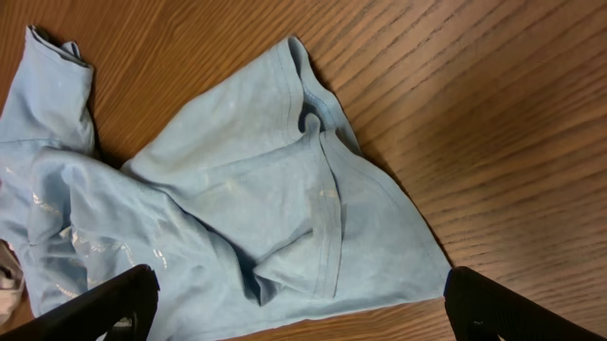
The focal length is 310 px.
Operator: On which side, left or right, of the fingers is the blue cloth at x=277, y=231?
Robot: left
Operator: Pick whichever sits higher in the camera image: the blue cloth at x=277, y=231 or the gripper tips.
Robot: the blue cloth at x=277, y=231
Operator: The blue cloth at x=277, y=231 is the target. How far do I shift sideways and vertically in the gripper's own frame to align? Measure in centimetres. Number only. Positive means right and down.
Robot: (-1.9, 7.6)
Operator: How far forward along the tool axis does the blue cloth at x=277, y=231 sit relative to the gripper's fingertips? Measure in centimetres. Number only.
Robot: 13.1
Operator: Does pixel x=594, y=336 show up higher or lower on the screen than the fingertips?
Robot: lower
